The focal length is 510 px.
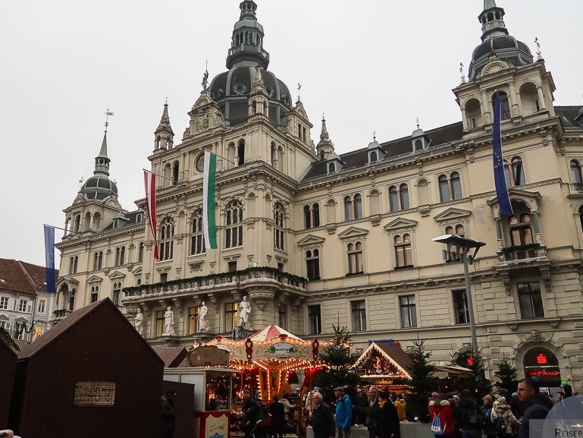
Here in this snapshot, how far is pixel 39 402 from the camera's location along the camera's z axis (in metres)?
13.2

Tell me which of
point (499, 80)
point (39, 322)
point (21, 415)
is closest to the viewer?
point (21, 415)

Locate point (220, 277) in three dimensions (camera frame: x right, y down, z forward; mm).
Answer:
(-5214, 4307, 37593)

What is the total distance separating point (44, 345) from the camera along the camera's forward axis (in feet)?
44.7

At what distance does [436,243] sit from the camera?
34.7m

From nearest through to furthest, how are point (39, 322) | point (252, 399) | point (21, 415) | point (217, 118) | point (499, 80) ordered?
point (21, 415) < point (252, 399) < point (499, 80) < point (217, 118) < point (39, 322)

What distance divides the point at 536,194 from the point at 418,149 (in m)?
10.1

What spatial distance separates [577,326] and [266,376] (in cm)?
1737

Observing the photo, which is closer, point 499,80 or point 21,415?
point 21,415

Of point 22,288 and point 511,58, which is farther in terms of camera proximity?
point 22,288

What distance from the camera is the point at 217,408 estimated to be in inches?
737

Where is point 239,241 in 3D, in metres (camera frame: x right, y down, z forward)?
(-3.96, 1.69, 39.16)

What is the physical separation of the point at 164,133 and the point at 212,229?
742 inches

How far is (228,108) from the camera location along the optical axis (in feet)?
153

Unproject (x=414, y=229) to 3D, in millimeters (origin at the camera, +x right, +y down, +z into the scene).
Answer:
(8492, 746, 36226)

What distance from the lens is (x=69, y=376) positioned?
550 inches

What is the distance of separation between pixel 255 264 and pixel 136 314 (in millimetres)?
12390

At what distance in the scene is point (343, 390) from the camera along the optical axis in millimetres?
14469

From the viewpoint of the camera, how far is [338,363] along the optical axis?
1742cm

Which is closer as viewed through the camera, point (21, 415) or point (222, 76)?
point (21, 415)

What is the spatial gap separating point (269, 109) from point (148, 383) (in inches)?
1342

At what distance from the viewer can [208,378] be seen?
20285 millimetres

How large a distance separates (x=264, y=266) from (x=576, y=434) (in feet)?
90.8
